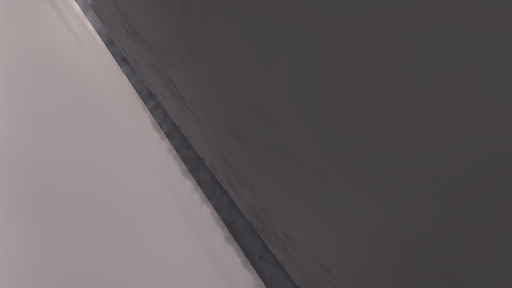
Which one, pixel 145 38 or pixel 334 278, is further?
pixel 145 38

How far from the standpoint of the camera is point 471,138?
0.387ft

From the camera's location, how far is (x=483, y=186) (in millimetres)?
126

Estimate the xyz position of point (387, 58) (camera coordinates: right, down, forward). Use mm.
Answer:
(88, -57, 131)

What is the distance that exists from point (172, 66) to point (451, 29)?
74.0cm

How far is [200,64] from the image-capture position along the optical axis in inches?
17.30

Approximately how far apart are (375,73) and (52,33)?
0.190m

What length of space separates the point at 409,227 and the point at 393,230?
2.5cm

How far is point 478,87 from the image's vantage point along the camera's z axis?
0.340ft

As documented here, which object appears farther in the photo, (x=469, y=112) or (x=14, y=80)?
(x=469, y=112)

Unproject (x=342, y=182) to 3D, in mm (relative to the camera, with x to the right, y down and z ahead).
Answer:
(110, 49, 248)

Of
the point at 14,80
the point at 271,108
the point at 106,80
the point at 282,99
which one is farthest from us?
the point at 271,108

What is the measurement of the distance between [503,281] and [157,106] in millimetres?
2755

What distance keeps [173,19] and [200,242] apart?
1.553ft

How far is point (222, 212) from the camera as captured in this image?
61.64 inches

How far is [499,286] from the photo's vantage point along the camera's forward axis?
0.155 meters

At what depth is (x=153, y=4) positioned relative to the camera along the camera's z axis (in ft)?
1.567

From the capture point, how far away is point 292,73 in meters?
0.213

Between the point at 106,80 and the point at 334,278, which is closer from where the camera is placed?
the point at 106,80

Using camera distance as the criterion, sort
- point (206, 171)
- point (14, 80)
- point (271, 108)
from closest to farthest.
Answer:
1. point (14, 80)
2. point (271, 108)
3. point (206, 171)

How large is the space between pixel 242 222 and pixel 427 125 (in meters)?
1.522

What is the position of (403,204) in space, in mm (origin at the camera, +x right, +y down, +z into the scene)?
(142, 58, 188)

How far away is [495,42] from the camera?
0.299 feet
